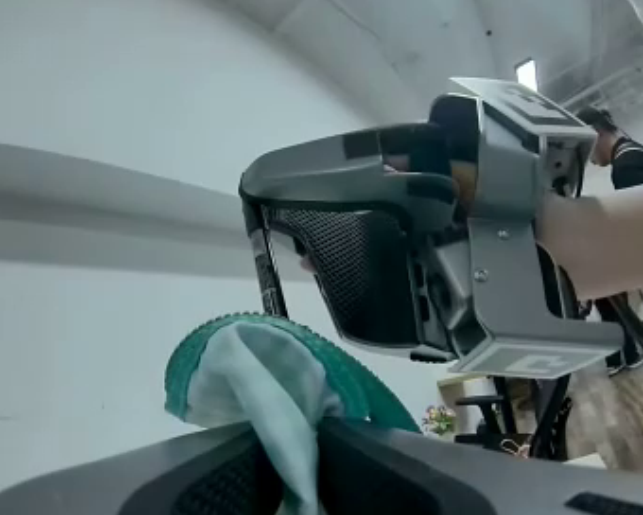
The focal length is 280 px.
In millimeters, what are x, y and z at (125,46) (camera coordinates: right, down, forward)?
(-593, -672, 664)

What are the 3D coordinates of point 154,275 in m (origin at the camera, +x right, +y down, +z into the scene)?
(-0.414, 0.040, 0.637)

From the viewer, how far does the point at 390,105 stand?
280.8 cm

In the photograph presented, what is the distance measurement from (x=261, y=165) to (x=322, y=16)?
2392mm

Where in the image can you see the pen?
(263, 266)

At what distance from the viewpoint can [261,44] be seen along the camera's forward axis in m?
1.55

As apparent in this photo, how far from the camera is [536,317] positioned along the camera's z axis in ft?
0.28

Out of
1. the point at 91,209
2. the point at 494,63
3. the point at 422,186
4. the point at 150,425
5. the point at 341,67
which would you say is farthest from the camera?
the point at 494,63

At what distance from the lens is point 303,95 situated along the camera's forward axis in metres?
1.59

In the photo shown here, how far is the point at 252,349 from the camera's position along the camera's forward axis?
9.8 cm

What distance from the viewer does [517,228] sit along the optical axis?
0.343ft

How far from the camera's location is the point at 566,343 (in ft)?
0.26

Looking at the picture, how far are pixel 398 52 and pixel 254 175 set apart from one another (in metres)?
3.15

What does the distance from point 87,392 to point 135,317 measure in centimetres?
19.4

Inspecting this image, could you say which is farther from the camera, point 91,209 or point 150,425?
point 91,209

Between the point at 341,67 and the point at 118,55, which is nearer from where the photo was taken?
the point at 118,55

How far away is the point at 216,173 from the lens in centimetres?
72.9

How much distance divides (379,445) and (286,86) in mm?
1727
